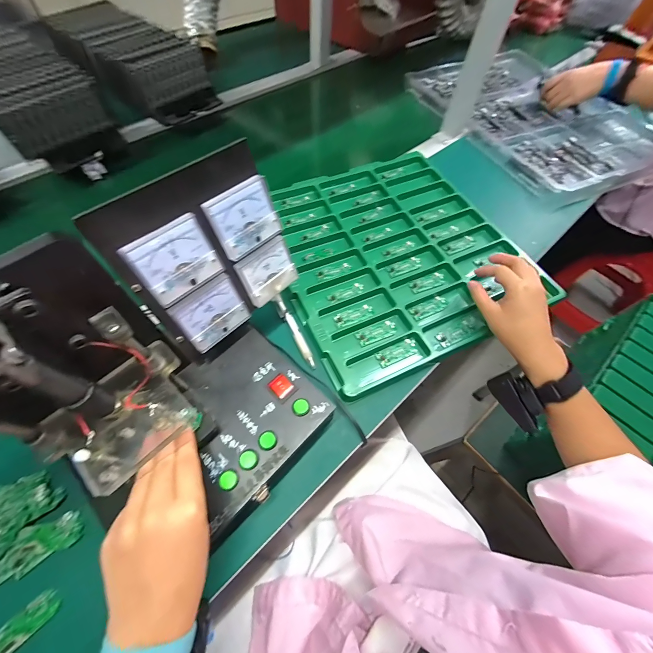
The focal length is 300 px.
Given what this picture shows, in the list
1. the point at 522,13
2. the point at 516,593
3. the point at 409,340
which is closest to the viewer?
the point at 516,593

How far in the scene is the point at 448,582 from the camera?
277 mm

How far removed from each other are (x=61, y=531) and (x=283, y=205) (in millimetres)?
516

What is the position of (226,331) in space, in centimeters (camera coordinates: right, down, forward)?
(-10.6, 0.5, 31.4)

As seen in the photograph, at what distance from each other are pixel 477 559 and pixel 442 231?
1.485ft

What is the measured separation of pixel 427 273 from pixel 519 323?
0.167m

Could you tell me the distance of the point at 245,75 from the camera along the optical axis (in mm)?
968

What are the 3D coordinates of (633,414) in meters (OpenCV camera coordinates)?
(0.516, 0.148, 0.500)

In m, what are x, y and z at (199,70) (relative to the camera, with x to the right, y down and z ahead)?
(-0.278, -0.563, 0.653)

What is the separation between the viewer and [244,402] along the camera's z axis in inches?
12.31

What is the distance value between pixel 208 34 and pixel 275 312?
32.23 inches

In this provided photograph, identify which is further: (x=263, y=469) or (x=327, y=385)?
(x=327, y=385)

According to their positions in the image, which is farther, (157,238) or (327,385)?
(327,385)

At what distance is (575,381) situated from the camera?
1.127 feet

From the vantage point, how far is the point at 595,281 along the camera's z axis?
4.469ft

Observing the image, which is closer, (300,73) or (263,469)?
(263,469)

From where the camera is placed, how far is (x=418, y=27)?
0.934 m

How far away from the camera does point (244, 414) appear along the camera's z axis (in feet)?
1.005

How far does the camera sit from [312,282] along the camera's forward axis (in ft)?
1.489

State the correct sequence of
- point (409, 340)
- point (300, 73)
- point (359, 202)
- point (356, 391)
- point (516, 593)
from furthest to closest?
point (300, 73)
point (359, 202)
point (409, 340)
point (356, 391)
point (516, 593)

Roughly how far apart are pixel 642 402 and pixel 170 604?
0.715 m

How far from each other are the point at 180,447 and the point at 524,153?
814 millimetres

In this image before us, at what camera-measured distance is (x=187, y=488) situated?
22.1 cm
